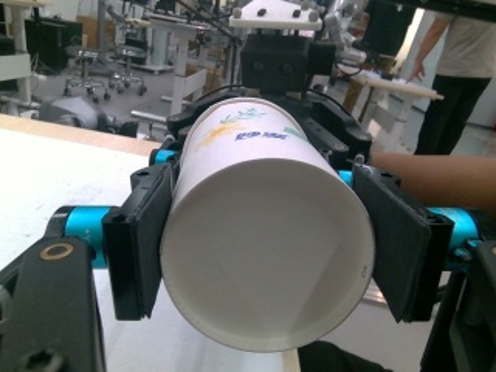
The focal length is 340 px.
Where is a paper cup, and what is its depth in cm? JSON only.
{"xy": [268, 248], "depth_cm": 8.2}
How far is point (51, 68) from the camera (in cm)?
344.0
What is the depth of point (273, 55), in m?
0.197
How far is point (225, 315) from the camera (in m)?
0.087
